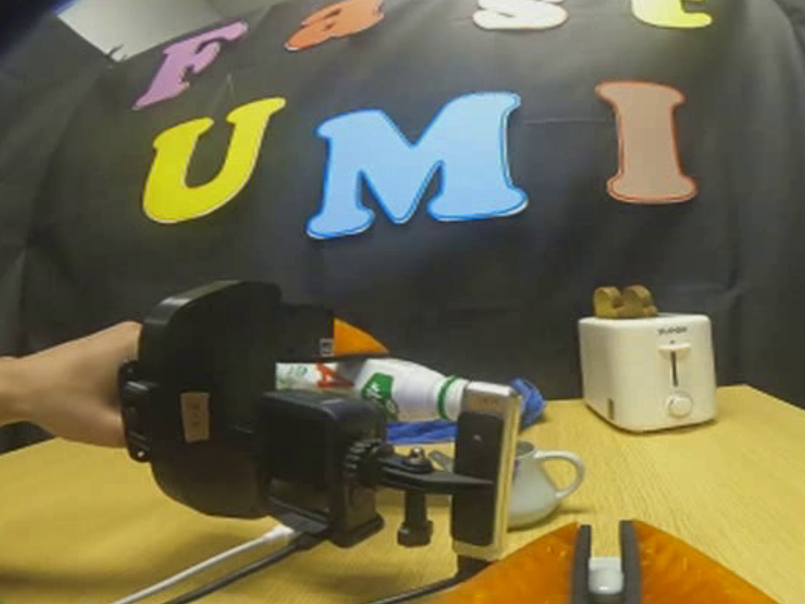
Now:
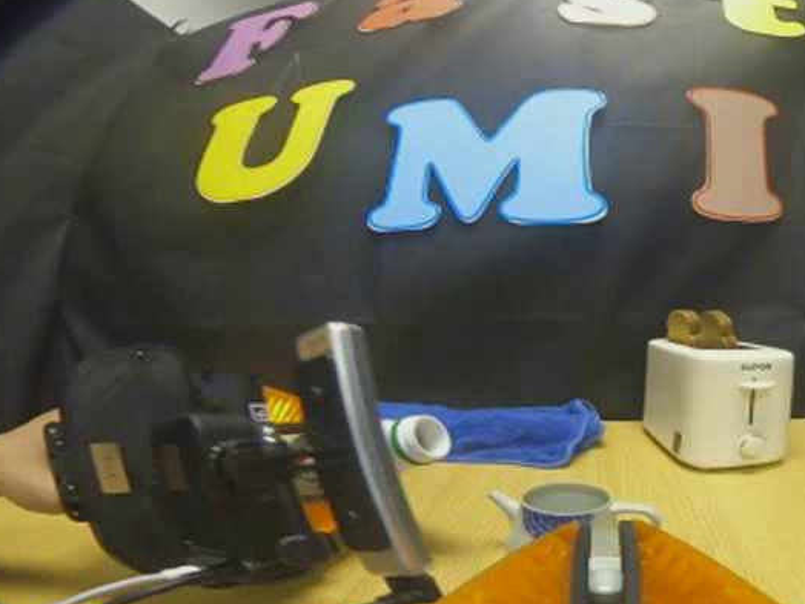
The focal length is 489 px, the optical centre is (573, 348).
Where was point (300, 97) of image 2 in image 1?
[234, 117]
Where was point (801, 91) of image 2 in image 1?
[708, 77]
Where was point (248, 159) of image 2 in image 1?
[190, 178]
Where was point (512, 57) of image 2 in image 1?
[432, 65]
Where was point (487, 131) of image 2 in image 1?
[411, 137]
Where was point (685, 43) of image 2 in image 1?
[596, 41]
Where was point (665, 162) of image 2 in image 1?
[580, 153]
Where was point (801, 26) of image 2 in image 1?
[706, 17]
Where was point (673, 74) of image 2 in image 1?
[585, 70]
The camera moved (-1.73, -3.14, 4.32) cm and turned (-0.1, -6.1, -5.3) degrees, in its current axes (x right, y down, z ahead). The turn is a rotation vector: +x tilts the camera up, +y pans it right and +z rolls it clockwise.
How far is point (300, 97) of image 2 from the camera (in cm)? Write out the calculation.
In image 1: (234, 117)
Lens distortion: too large to triangulate
Depth ~ 72.3 cm
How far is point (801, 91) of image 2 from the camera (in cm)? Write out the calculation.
In image 1: (708, 77)
Lens distortion: too large to triangulate
Depth ~ 70.1 cm
